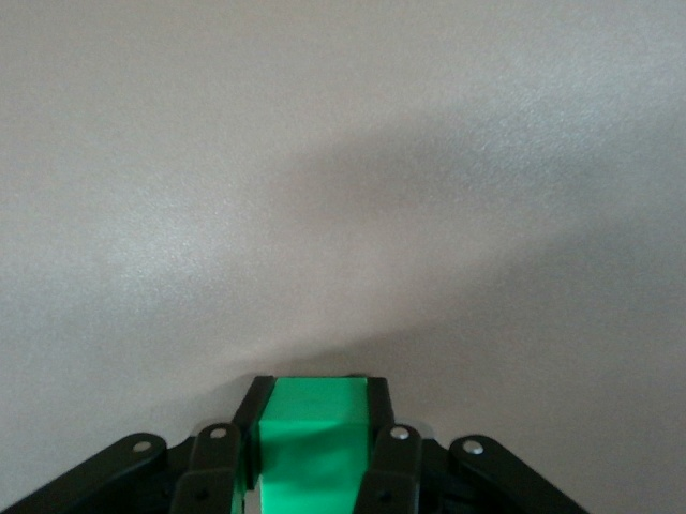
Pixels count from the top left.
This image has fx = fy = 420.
Q1. What's the camera's distance to the green cube at [313, 440]?
A1. 5.4 in

Q2. What's the depth to the spot at pixel [506, 195]?
A2. 6.3 in

Q3. From where this photo was taken, how far away is the spot at pixel [251, 359]?
A3. 6.6 in

Q4. Determine whether the spot at pixel [192, 337] or the spot at pixel [376, 438] is closer to the camera.
A4. the spot at pixel [376, 438]

Q5. Which has more distance from the camera: the spot at pixel [524, 459] or the spot at pixel [346, 422]?
A5. the spot at pixel [524, 459]

